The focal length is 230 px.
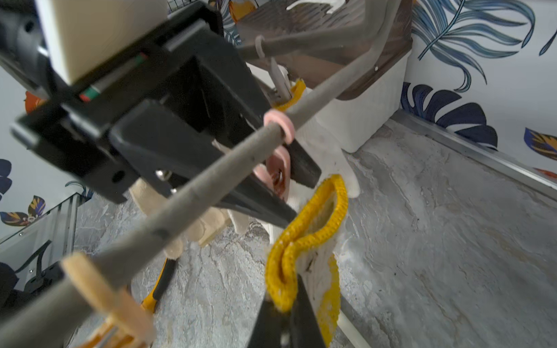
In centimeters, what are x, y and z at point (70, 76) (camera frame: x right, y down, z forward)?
(-8.8, -3.9, 9.8)

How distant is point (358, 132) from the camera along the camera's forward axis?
1.362 ft

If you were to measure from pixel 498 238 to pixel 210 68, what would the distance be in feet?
1.327

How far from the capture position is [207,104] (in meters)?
0.134

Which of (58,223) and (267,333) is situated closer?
(267,333)

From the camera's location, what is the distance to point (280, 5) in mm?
478

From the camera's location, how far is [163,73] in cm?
10.9

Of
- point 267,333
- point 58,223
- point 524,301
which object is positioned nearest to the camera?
point 267,333

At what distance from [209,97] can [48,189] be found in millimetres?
734

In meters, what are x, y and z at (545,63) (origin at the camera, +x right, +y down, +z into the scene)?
(0.361, -0.139, 0.285)

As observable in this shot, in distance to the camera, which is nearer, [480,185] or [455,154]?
[480,185]

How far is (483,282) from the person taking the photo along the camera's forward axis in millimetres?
283

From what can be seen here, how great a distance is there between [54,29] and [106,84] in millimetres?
22

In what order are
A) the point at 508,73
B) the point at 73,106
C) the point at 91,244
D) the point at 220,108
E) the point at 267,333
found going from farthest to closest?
the point at 91,244 > the point at 508,73 > the point at 220,108 > the point at 73,106 > the point at 267,333

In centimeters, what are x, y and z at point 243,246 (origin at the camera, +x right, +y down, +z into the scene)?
(-6.0, 11.6, 41.1)

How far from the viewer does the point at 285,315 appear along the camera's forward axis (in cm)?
7.5

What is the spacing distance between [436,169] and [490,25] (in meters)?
0.211

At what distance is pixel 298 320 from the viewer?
0.234ft

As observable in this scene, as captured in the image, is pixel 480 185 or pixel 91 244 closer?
pixel 480 185

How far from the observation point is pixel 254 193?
0.372 ft

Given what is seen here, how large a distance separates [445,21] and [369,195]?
293 mm

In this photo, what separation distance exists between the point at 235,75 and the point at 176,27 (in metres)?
0.041

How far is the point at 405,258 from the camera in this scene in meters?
0.324
